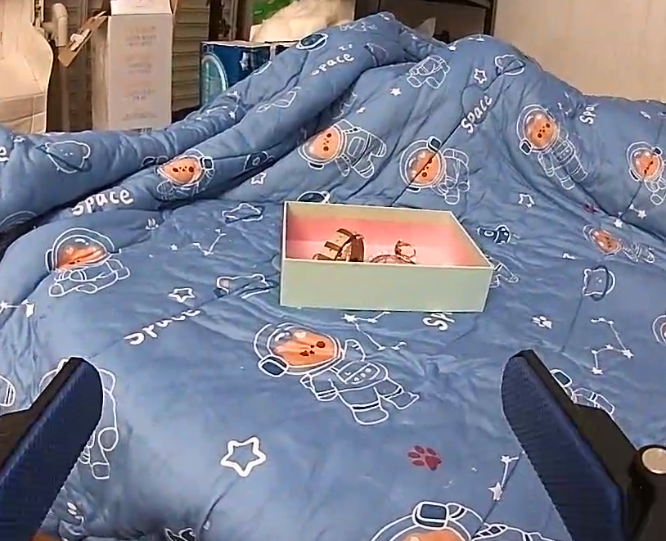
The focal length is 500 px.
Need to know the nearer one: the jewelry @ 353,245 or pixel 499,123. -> The jewelry @ 353,245 is nearer.
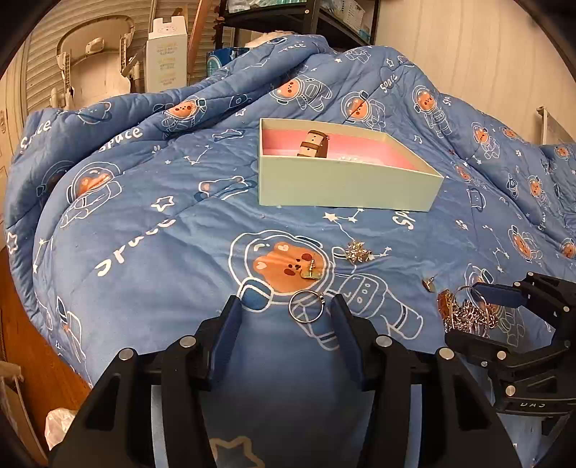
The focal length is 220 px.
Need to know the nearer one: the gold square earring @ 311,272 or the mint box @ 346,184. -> The gold square earring is nearer.
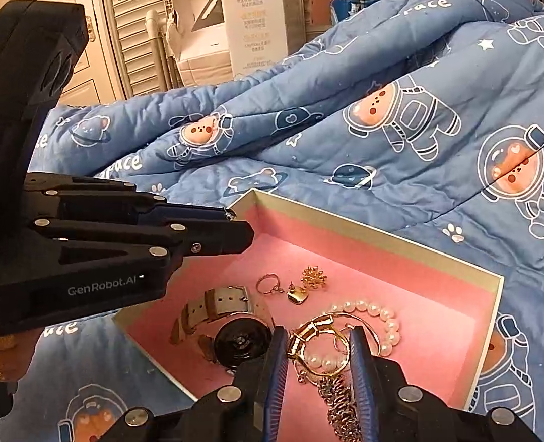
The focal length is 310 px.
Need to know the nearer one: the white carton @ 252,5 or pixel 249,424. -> Pixel 249,424 is nearer.
